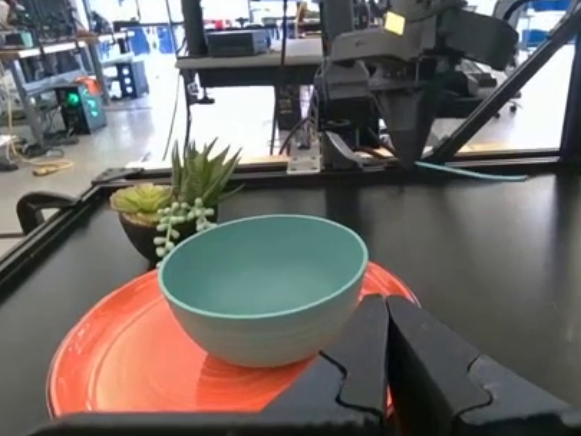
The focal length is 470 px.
Question: Distance of the plate seen at (112, 377) from the lens?
A) 17.5 cm
B) 64.5 cm
C) 33.6 cm
D) 9.1 cm
Answer: C

Question: Please tell me the depth of pixel (574, 306) as seen from the camera.
A) 110.9 cm
B) 37.1 cm
C) 191.8 cm
D) 64.1 cm
Answer: B

Question: Work out how far the plate seen at (112, 377) is from pixel (574, 306).
A) 16.2 cm
B) 10.7 cm
C) 37.2 cm
D) 24.5 cm
Answer: C

Question: is pixel (274, 393) closer than 20 cm to the camera
A) No
B) Yes
Answer: A

Question: i need the depth for pixel (38, 408)
A) 34.2 cm
B) 23.1 cm
C) 15.7 cm
Answer: A

Question: I'm trying to figure out if pixel (151, 225) or pixel (273, 329) is closer to the camera. Which?
A) pixel (151, 225)
B) pixel (273, 329)
Answer: B

